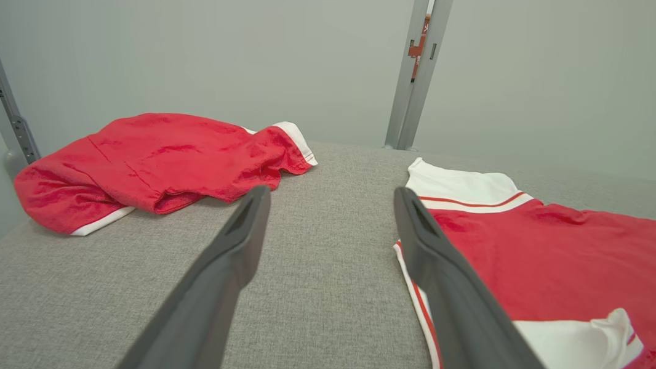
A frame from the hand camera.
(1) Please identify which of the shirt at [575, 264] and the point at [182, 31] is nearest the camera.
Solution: The shirt at [575, 264].
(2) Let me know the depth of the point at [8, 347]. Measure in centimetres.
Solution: ~17.6 centimetres.
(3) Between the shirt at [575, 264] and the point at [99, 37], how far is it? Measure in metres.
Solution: ~0.943 metres.
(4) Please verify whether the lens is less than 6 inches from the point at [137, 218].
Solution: No.
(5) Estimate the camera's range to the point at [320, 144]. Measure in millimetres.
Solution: ~469 millimetres.
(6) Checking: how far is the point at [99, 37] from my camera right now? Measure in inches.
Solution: ~25.9 inches.
